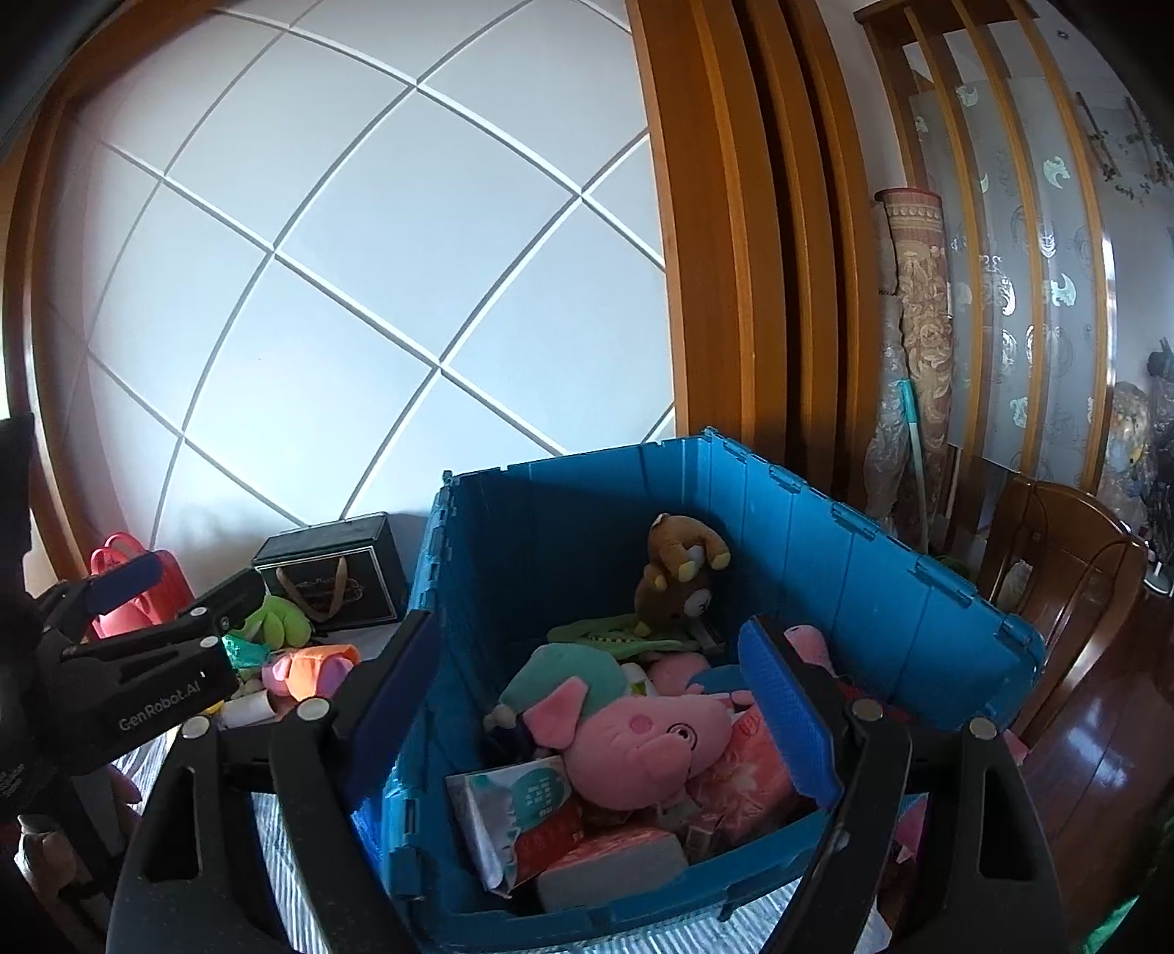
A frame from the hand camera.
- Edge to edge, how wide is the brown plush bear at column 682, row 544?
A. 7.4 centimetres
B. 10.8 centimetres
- B. 10.8 centimetres
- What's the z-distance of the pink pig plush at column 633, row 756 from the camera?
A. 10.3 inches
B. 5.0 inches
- A. 10.3 inches
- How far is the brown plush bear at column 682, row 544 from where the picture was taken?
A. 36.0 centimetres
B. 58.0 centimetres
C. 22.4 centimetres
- B. 58.0 centimetres
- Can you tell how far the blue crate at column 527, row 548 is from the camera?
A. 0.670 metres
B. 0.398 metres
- A. 0.670 metres
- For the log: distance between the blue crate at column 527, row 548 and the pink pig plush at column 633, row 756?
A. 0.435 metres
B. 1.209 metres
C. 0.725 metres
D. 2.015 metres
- A. 0.435 metres
